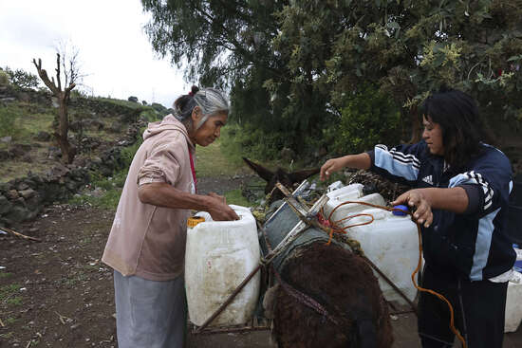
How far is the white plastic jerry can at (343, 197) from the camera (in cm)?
201.2
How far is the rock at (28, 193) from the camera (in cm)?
569.3
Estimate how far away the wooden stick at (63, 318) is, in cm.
328.5
